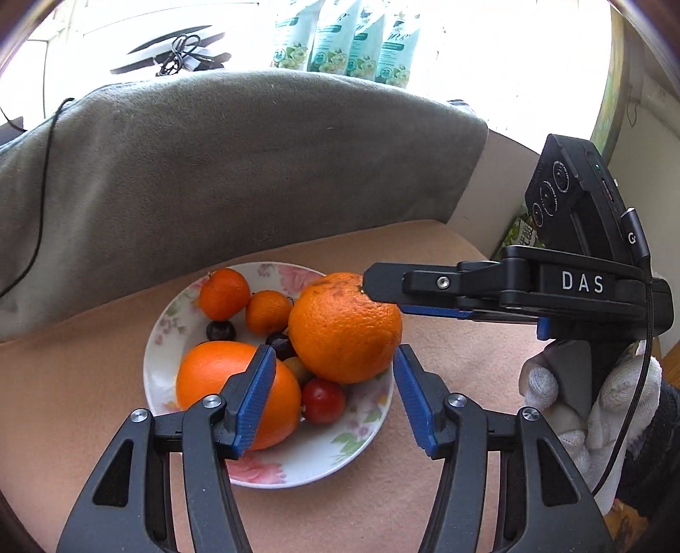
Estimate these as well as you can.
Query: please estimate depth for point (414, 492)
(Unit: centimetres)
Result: 13 centimetres
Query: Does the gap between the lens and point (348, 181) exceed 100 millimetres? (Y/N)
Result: Y
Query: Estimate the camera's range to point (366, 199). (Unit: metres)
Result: 0.28 metres
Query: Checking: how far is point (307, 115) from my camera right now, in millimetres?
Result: 178 millimetres
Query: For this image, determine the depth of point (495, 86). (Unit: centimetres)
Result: 112 centimetres
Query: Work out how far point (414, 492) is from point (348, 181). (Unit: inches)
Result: 11 inches
